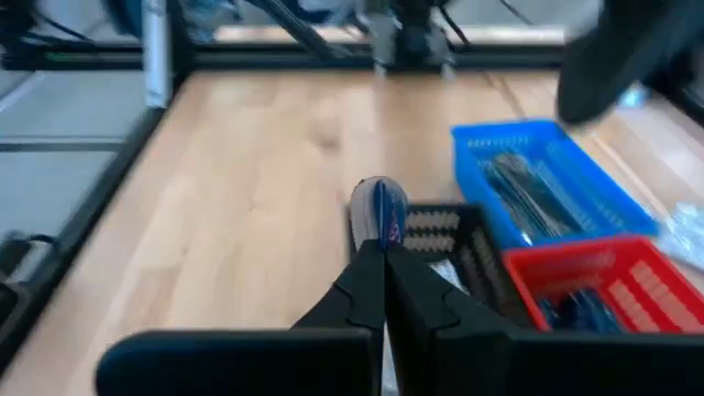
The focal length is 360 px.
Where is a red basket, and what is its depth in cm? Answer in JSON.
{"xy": [619, 265], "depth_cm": 26.8}
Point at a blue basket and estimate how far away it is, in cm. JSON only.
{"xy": [609, 215], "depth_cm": 30.2}
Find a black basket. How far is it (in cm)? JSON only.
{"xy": [448, 232], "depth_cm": 30.1}
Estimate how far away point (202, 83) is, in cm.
53.9
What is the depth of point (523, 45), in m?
0.608
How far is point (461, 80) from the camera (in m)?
0.554
